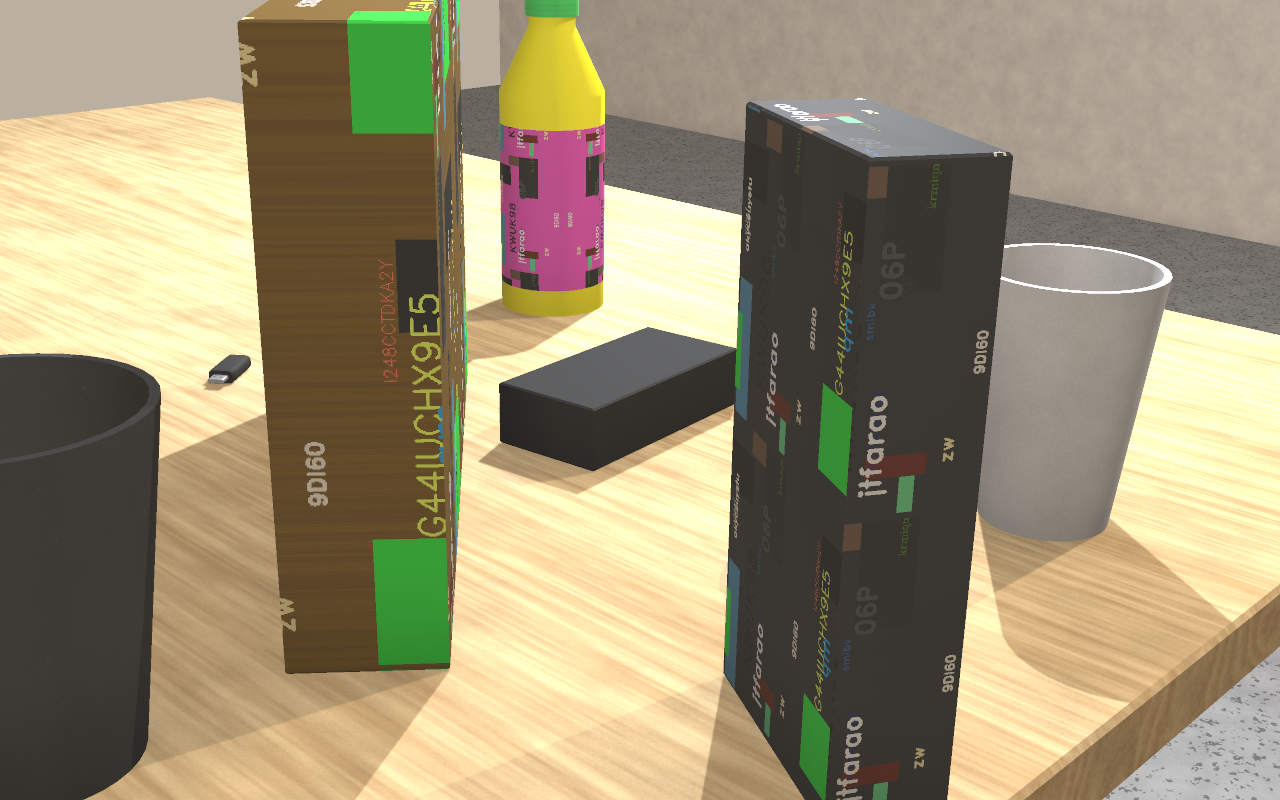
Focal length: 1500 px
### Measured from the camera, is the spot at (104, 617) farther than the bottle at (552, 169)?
No.

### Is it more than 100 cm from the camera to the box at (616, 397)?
No.

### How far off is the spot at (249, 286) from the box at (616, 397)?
35.0 cm.

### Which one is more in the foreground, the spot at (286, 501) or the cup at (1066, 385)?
The spot at (286, 501).

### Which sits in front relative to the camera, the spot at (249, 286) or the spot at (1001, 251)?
The spot at (1001, 251).

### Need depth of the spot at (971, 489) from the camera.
38.7 cm.

